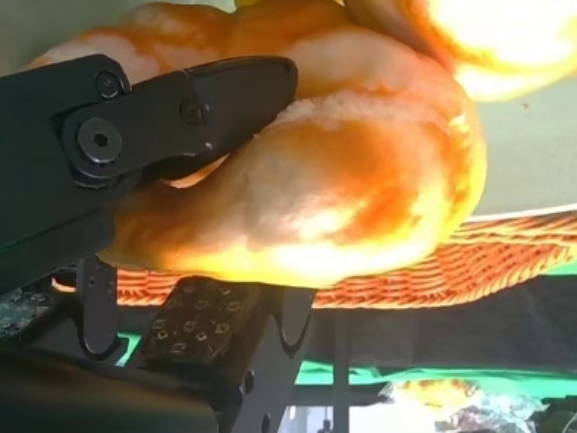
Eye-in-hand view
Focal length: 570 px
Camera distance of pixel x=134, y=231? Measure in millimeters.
106
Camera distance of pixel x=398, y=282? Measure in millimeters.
424
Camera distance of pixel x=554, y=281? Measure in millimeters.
975
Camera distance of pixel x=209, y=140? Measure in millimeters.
97
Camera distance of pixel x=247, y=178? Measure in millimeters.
100
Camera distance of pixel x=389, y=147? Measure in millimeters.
103
